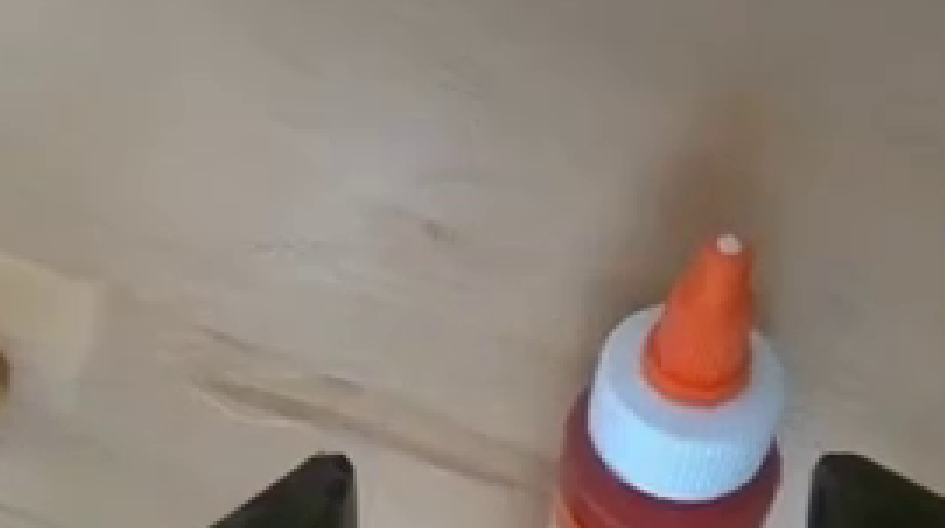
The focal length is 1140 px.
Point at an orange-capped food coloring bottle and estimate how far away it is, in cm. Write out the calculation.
Location: (670, 480)
Edges: (563, 470), (771, 498)
Size in pixels = sqrt((771 - 563)**2 + (498 - 470)**2) = 210 px
Physical size ~ 3.1 cm
Depth = focal length * physical size / size in pixels = 1140 * 3.1 / 210 = 16.8 cm
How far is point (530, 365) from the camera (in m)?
0.191
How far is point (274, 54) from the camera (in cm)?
15.3
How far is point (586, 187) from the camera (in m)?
0.160
